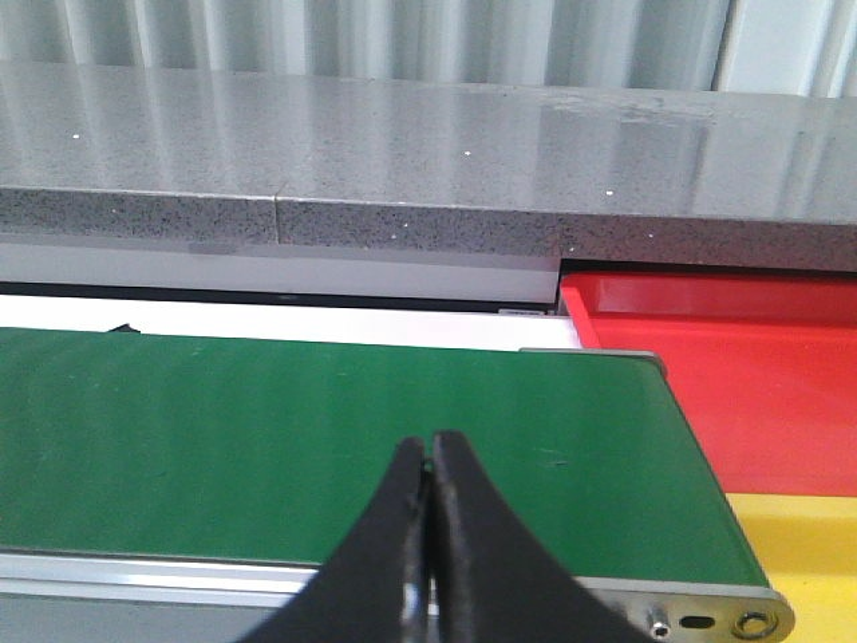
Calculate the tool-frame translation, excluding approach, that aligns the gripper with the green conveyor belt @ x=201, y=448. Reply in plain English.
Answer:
To line the gripper up with the green conveyor belt @ x=201, y=448 in its own frame, it should move 100 millimeters to the left and 85 millimeters down.
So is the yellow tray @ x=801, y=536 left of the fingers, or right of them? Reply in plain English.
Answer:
Right for the yellow tray @ x=801, y=536.
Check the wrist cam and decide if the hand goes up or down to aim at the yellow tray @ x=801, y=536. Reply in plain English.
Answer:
It has to go down to point at the yellow tray @ x=801, y=536.
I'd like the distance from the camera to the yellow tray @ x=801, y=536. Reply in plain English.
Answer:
Maybe 314 millimeters.
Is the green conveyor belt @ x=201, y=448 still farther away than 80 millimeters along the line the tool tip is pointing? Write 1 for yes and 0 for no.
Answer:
1
